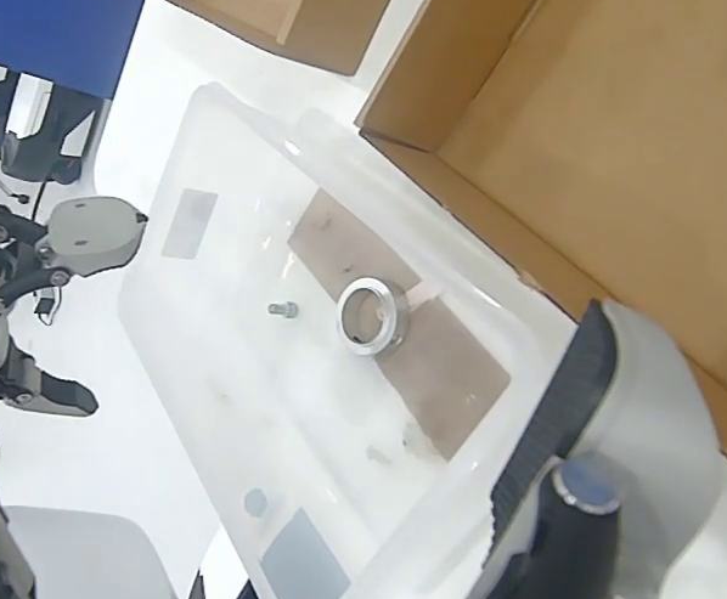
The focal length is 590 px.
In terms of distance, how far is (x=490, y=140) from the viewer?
339 millimetres

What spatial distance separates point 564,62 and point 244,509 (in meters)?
0.30

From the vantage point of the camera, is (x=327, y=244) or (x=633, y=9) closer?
(x=633, y=9)

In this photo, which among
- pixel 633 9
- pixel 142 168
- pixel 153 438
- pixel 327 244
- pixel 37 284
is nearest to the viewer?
pixel 37 284

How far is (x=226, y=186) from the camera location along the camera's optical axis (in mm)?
445

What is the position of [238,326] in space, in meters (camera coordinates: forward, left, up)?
(0.477, 0.095, -0.022)

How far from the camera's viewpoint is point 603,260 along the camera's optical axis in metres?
0.30

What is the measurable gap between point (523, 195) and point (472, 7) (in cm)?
9.8

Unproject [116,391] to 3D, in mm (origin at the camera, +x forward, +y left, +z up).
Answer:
(2067, 891, -348)

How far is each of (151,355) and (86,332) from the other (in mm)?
2111

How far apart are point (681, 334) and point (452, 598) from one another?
0.18 meters

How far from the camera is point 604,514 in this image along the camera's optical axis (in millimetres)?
77

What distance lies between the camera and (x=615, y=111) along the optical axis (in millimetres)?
300

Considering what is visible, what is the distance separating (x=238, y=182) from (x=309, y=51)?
112 millimetres

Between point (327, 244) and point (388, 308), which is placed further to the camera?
point (327, 244)

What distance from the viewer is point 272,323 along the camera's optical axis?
45.2cm

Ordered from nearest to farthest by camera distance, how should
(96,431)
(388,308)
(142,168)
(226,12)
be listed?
1. (388,308)
2. (226,12)
3. (142,168)
4. (96,431)

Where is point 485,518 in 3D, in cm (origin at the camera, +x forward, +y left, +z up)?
(32.2, -6.6, -11.4)

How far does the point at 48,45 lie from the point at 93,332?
1.33m

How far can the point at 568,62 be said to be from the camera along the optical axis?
0.32 meters

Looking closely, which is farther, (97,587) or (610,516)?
(97,587)

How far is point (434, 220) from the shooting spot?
360 mm

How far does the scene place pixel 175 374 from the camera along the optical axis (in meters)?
0.42
